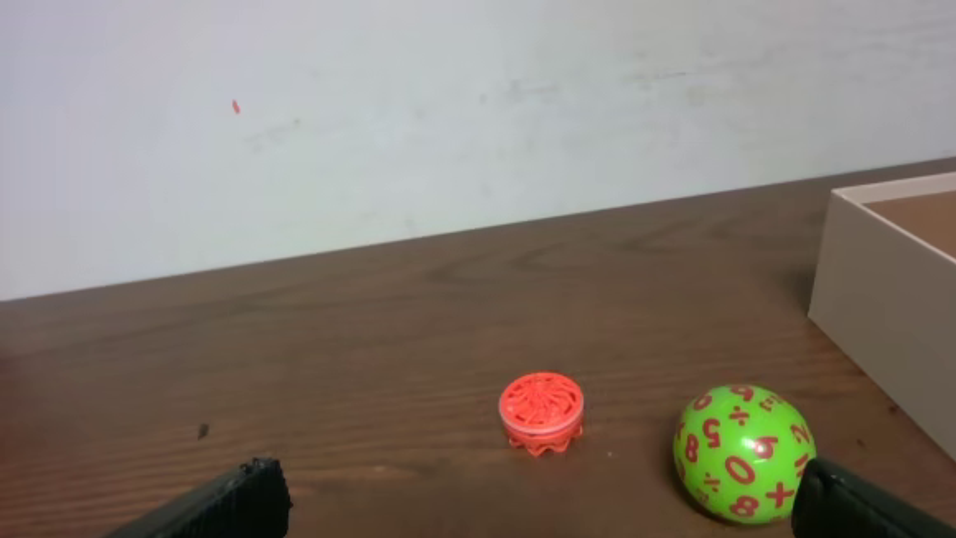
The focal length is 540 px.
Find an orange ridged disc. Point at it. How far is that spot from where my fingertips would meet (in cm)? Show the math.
Where the fingertips would meet: at (526, 487), depth ~ 9.5 cm
Orange ridged disc: at (541, 411), depth ~ 31.6 cm
Forward = object depth - fingertip depth = 31.6 - 9.5 = 22.1 cm
Right of the fingertips ~ 0.7 cm
Down from the fingertips ~ 3.3 cm
Distance = sqrt(forward**2 + right**2 + down**2) = sqrt(22.1**2 + 0.7**2 + 3.3**2) = 22.4 cm
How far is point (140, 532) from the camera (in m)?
0.067
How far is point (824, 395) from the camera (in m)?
0.335
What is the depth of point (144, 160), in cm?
52.8
